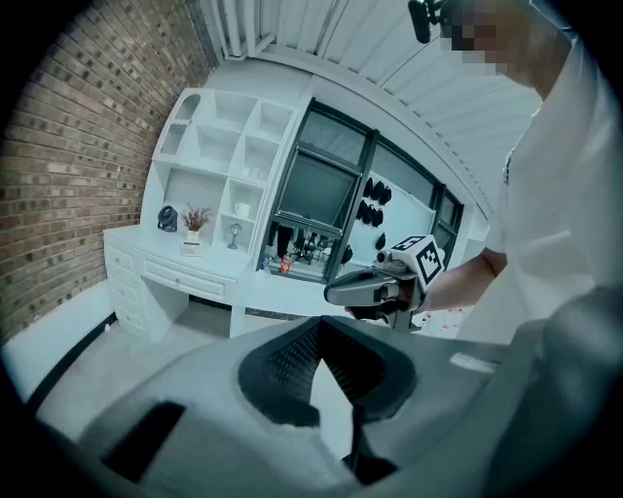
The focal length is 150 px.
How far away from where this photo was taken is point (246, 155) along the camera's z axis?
3.311ft

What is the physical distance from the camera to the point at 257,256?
4.825 ft

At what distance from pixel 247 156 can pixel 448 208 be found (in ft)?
11.786

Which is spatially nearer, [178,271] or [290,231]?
[178,271]

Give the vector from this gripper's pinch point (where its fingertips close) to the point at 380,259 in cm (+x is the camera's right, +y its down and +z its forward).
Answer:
(11.0, -3.1, 14.2)

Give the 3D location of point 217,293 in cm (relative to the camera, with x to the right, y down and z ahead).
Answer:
(-49.9, 23.8, 65.5)

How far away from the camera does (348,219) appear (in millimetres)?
1764

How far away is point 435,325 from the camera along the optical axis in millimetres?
1845

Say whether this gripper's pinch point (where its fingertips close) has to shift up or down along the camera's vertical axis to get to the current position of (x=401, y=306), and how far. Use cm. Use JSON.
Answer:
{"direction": "down", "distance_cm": 4.0}

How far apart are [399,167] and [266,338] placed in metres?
2.626

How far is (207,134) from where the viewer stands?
859 mm

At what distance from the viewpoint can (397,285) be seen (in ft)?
0.642

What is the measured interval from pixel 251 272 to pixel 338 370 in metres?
1.284

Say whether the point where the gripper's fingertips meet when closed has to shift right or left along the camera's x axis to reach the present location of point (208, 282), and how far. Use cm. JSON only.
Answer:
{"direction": "left", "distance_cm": 54.0}

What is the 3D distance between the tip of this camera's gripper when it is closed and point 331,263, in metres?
1.830

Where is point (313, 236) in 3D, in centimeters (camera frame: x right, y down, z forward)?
(-1.1, -13.1, 185.0)

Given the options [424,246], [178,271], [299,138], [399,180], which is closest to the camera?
[424,246]

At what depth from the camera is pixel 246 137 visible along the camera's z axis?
854 mm

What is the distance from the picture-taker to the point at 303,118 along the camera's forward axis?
1.497 metres

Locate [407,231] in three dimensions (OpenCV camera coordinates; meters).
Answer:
(1.516, -0.249, 2.169)

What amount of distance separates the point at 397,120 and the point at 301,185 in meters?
1.509

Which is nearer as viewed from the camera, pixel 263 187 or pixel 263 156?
pixel 263 187

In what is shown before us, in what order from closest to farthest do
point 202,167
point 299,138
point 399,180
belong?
point 202,167 < point 299,138 < point 399,180

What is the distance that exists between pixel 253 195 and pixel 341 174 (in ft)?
3.697

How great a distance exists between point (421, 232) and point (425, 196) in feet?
2.183

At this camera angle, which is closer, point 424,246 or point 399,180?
point 424,246

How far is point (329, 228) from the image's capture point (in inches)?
70.64
